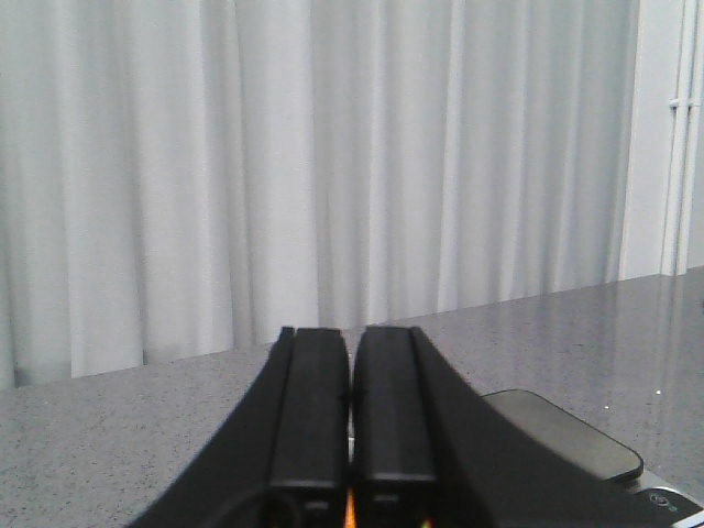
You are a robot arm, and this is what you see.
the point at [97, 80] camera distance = 0.625 m
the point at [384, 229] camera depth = 0.821 m
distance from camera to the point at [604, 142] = 1.022 m
